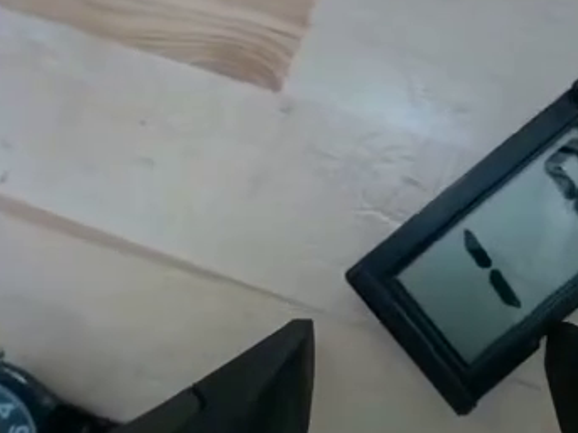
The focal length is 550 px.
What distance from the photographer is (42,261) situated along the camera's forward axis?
143 millimetres

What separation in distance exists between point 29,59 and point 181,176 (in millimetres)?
53

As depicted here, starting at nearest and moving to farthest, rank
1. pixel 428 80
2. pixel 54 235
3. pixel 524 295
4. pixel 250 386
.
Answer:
pixel 250 386 → pixel 524 295 → pixel 428 80 → pixel 54 235

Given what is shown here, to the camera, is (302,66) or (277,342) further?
(302,66)

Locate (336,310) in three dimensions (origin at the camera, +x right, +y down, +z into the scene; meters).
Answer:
(0.011, 0.021, 0.120)

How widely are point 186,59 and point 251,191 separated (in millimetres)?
38

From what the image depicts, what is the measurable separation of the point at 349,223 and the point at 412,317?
2.6cm

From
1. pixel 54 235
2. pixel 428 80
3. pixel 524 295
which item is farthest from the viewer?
pixel 54 235

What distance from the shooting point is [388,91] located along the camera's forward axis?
0.12 meters

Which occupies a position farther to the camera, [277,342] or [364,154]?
[364,154]

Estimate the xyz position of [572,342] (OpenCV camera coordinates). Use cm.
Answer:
(4.9, 2.2, 8.7)

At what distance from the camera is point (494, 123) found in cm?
11.7

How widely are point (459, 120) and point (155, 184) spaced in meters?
0.07

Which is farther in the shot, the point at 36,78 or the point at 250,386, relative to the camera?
the point at 36,78

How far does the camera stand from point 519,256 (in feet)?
0.34

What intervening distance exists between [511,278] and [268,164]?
6.1cm

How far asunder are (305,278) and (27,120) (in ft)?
0.27

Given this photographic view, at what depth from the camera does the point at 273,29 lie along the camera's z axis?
13.6cm

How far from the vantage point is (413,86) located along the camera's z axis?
12.4 cm

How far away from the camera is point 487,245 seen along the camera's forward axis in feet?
0.35

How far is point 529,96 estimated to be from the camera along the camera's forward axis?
0.12 metres

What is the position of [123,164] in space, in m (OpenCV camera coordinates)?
(-0.039, -0.012, 0.141)

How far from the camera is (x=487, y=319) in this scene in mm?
104
